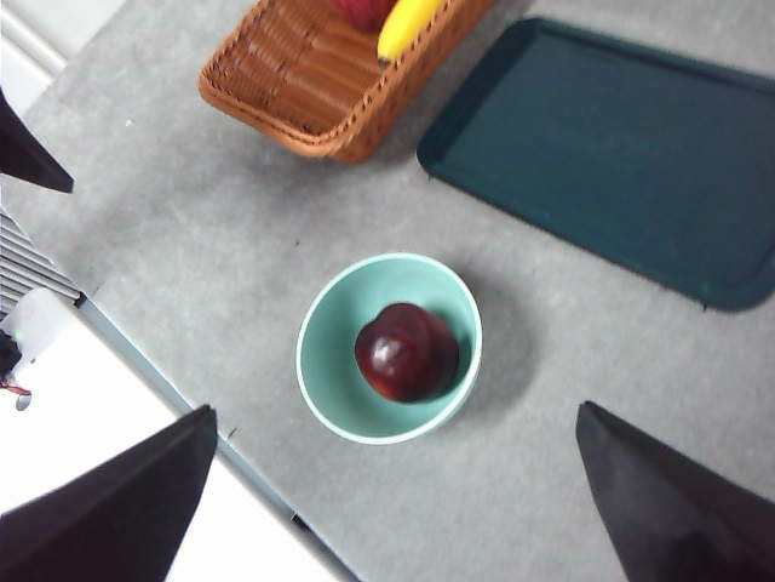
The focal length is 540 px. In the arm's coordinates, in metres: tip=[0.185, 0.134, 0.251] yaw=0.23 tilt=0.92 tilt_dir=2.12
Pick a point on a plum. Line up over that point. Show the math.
Plum: pixel (402, 352)
Spot straight below the gripper: (547, 519)
Gap right in the picture ≈ -0.064 m
Gap up in the picture ≈ 0.086 m
Picture right, in the arm's axes = (cos(yaw), sin(yaw)) = (cos(0.23), sin(0.23)) = (0.974, 0.228)
Picture up, in the arm's axes = (-sin(yaw), cos(yaw)) = (-0.228, 0.974)
Move = gap right × picture right + gap up × picture up = -0.064 × (0.974, 0.228) + 0.086 × (-0.228, 0.974) = (-0.082, 0.069) m
Goal = tip + move = (0.185, 0.134) + (-0.082, 0.069) = (0.103, 0.203) m
Distance to move = √((-0.082)² + 0.069²) = 0.107 m
Already lined up (within 0.02 m)? 0.107 ≥ 0.02, so no
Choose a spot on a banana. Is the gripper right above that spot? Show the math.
Banana: pixel (406, 27)
Spot straight below the gripper: (547, 519)
Gap right in the picture ≈ -0.060 m
Gap up in the picture ≈ 0.358 m
Picture right, in the arm's axes = (cos(yaw), sin(yaw)) = (cos(0.23), sin(0.23)) = (0.974, 0.228)
Picture up, in the arm's axes = (-sin(yaw), cos(yaw)) = (-0.228, 0.974)
Move = gap right × picture right + gap up × picture up = -0.060 × (0.974, 0.228) + 0.358 × (-0.228, 0.974) = (-0.140, 0.335) m
Goal = tip + move = (0.185, 0.134) + (-0.140, 0.335) = (0.045, 0.469) m
Distance to move = √((-0.140)² + 0.335²) = 0.363 m
Lined up (within 0.02 m)? 0.363 ≥ 0.02, so no
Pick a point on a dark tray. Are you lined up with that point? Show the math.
Dark tray: pixel (606, 146)
Spot straight below the gripper: (547, 519)
Gap right in the picture ≈ 0.070 m
Gap up in the picture ≈ 0.241 m
Picture right, in the arm's axes = (cos(yaw), sin(yaw)) = (cos(0.23), sin(0.23)) = (0.974, 0.228)
Picture up, in the arm's axes = (-sin(yaw), cos(yaw)) = (-0.228, 0.974)
Move = gap right × picture right + gap up × picture up = 0.070 × (0.974, 0.228) + 0.241 × (-0.228, 0.974) = (0.013, 0.251) m
Goal = tip + move = (0.185, 0.134) + (0.013, 0.251) = (0.198, 0.385) m
Distance to move = √(0.013² + 0.251²) = 0.251 m
Lined up (within 0.02 m)? 0.251 ≥ 0.02, so no
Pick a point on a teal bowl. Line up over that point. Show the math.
Teal bowl: pixel (321, 365)
Spot straight below the gripper: (547, 519)
Gap right in the picture ≈ -0.133 m
Gap up in the picture ≈ 0.095 m
Picture right, in the arm's axes = (cos(yaw), sin(yaw)) = (cos(0.23), sin(0.23)) = (0.974, 0.228)
Picture up, in the arm's axes = (-sin(yaw), cos(yaw)) = (-0.228, 0.974)
Move = gap right × picture right + gap up × picture up = -0.133 × (0.974, 0.228) + 0.095 × (-0.228, 0.974) = (-0.151, 0.062) m
Goal = tip + move = (0.185, 0.134) + (-0.151, 0.062) = (0.034, 0.196) m
Distance to move = √((-0.151)² + 0.062²) = 0.163 m
Already lined up (within 0.02 m)? 0.163 ≥ 0.02, so no
